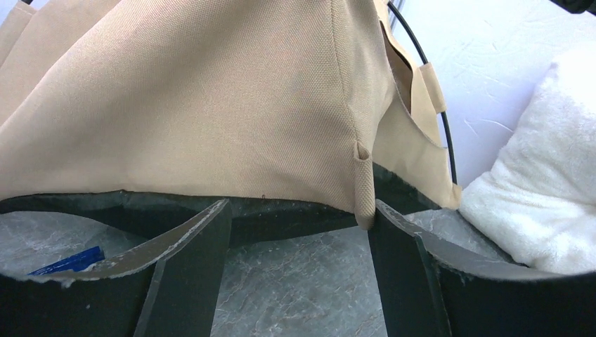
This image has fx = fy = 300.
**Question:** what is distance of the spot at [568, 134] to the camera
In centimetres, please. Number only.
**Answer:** 43.2

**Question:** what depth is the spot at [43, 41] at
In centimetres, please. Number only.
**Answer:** 25.6

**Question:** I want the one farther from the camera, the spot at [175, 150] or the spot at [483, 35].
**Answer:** spot at [483, 35]

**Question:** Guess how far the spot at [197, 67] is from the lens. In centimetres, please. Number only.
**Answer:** 16.9

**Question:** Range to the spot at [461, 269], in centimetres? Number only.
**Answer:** 6.7

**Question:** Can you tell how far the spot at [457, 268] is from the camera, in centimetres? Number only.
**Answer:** 6.8

